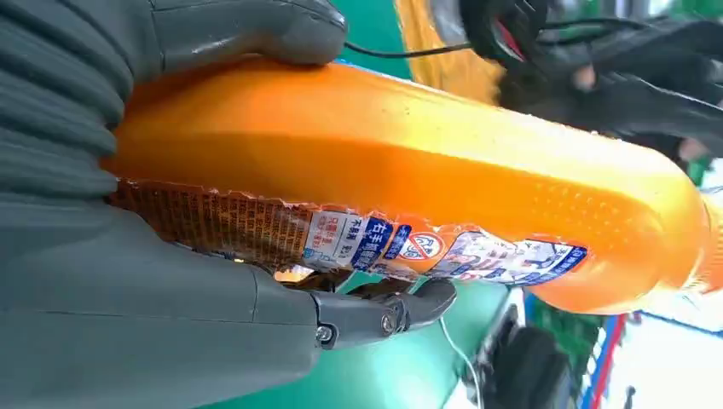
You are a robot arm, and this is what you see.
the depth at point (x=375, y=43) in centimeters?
42.6 cm
